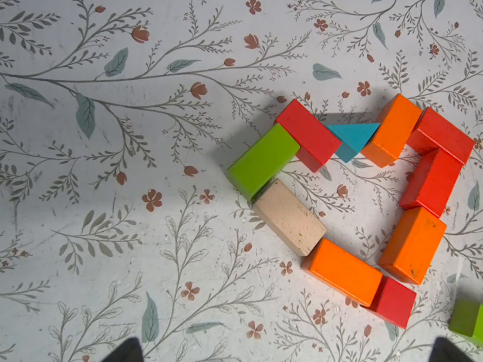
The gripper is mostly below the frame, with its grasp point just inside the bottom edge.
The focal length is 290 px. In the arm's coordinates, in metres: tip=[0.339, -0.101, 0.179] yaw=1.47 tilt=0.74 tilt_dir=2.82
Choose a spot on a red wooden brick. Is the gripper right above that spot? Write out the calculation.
Red wooden brick: pixel (318, 143)
Going straight down, the gripper lands at: (247, 299)
Error right in the picture ≈ 0.057 m
Error up in the picture ≈ 0.124 m
Picture right, in the arm's axes = (cos(yaw), sin(yaw)) = (cos(1.47), sin(1.47)) = (0.101, 0.995)
Picture up, in the arm's axes = (-sin(yaw), cos(yaw)) = (-0.995, 0.101)
Move = error right × picture right + error up × picture up = 0.057 × (0.101, 0.995) + 0.124 × (-0.995, 0.101) = (-0.118, 0.069) m
Goal = tip + move = (0.339, -0.101) + (-0.118, 0.069) = (0.221, -0.032) m
Length of the move = √((-0.118)² + 0.069²) = 0.137 m
Lined up (within 0.02 m)? 0.137 ≥ 0.02, so no
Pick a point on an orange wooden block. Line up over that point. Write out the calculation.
Orange wooden block: pixel (420, 228)
Going straight down, the gripper lands at: (247, 299)
Error right in the picture ≈ 0.150 m
Error up in the picture ≈ 0.056 m
Picture right, in the arm's axes = (cos(yaw), sin(yaw)) = (cos(1.47), sin(1.47)) = (0.101, 0.995)
Picture up, in the arm's axes = (-sin(yaw), cos(yaw)) = (-0.995, 0.101)
Move = error right × picture right + error up × picture up = 0.150 × (0.101, 0.995) + 0.056 × (-0.995, 0.101) = (-0.041, 0.155) m
Goal = tip + move = (0.339, -0.101) + (-0.041, 0.155) = (0.298, 0.054) m
Length of the move = √((-0.041)² + 0.155²) = 0.160 m
Already lined up (within 0.02 m)? 0.160 ≥ 0.02, so no
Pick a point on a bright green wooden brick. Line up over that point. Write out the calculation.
Bright green wooden brick: pixel (260, 163)
Going straight down, the gripper lands at: (247, 299)
Error right in the picture ≈ 0.006 m
Error up in the picture ≈ 0.104 m
Picture right, in the arm's axes = (cos(yaw), sin(yaw)) = (cos(1.47), sin(1.47)) = (0.101, 0.995)
Picture up, in the arm's axes = (-sin(yaw), cos(yaw)) = (-0.995, 0.101)
Move = error right × picture right + error up × picture up = 0.006 × (0.101, 0.995) + 0.104 × (-0.995, 0.101) = (-0.103, 0.016) m
Goal = tip + move = (0.339, -0.101) + (-0.103, 0.016) = (0.236, -0.085) m
Length of the move = √((-0.103)² + 0.016²) = 0.104 m
Already lined up (within 0.02 m)? 0.104 ≥ 0.02, so no
